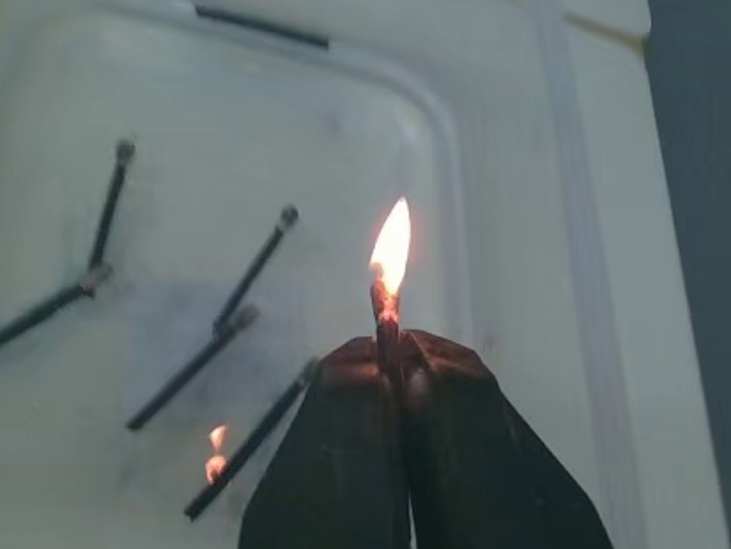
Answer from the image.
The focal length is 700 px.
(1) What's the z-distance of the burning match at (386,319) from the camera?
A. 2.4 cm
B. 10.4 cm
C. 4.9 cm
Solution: B
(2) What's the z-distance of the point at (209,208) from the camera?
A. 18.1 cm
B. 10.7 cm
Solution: A
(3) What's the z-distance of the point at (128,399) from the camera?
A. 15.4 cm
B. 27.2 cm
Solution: A
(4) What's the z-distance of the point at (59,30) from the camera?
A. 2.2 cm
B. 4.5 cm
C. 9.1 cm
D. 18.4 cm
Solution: D
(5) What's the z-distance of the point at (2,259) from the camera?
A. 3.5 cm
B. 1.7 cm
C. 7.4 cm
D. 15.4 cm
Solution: D
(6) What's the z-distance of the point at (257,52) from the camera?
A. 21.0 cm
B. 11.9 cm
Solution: A
